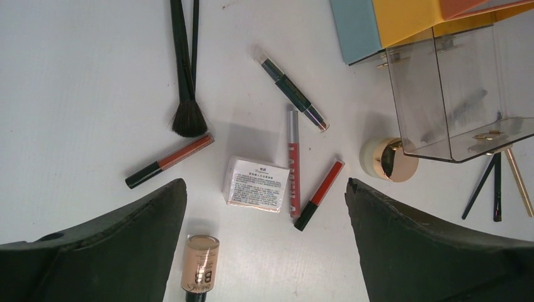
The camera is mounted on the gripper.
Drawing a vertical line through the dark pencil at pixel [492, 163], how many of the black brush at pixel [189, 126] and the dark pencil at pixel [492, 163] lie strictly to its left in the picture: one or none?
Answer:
one
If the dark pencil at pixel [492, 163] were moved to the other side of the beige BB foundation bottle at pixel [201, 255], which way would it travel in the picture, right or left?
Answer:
left
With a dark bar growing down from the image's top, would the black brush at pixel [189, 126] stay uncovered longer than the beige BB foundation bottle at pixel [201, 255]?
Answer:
no
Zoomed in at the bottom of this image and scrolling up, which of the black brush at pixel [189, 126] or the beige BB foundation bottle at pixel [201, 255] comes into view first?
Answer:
the beige BB foundation bottle
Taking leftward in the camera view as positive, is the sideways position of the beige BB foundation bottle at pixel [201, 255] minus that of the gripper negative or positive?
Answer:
positive
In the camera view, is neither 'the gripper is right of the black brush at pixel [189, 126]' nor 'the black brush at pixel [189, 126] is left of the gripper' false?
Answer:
yes
